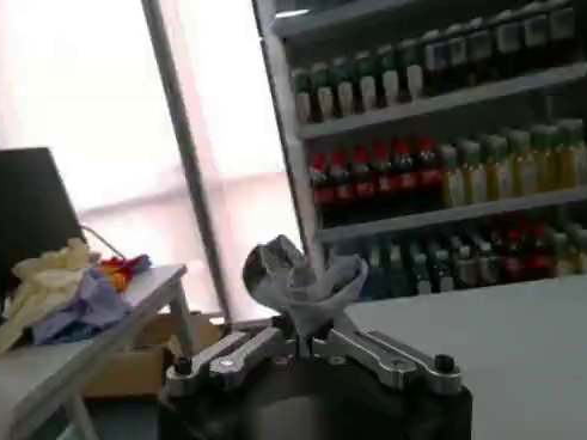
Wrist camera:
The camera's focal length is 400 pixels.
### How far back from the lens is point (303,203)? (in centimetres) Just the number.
134.2

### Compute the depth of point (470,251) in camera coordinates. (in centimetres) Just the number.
134.5

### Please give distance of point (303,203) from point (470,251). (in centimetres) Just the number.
58.5

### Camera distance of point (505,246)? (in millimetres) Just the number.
1315

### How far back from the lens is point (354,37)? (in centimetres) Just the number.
153.5

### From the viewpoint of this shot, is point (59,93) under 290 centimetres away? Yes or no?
Yes

